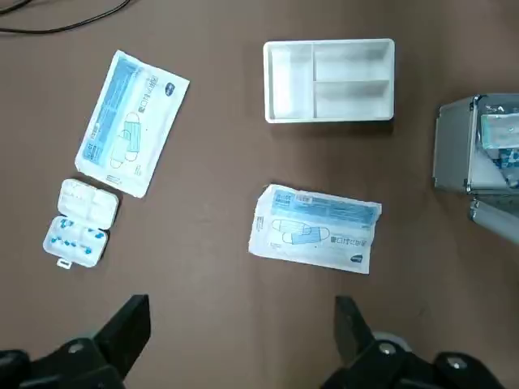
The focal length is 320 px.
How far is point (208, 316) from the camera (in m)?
0.651
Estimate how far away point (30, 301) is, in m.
0.648
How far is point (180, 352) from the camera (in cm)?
66.0
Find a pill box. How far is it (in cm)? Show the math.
Position in the image: (76, 238)
Edge pixels: (66, 269), (93, 186)
Span in the image = √((93 − 66)² + (269 − 186)²) = 87 px
Actual span ≈ 17.6 cm
Distance = focal length × actual span ÷ span in the image = 320 × 17.6 ÷ 87 = 64.7 cm
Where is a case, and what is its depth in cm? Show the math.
Position in the image: (462, 169)
Edge pixels: (475, 96), (475, 221)
Span in the image = 221 − 96 = 125 px
Actual span ≈ 19.8 cm
Distance = focal length × actual span ÷ span in the image = 320 × 19.8 ÷ 125 = 50.7 cm
